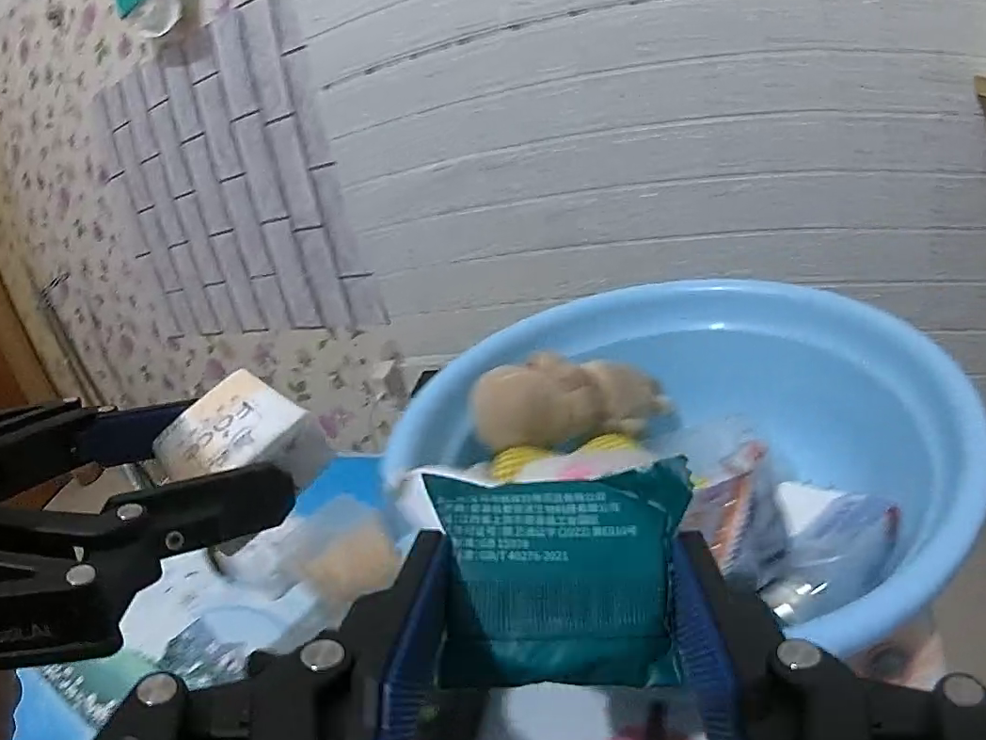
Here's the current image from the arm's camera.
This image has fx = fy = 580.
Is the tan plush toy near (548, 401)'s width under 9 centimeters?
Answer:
yes
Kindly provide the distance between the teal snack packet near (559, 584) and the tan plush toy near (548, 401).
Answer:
about 15.9 centimeters
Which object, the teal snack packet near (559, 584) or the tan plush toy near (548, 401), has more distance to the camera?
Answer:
the tan plush toy
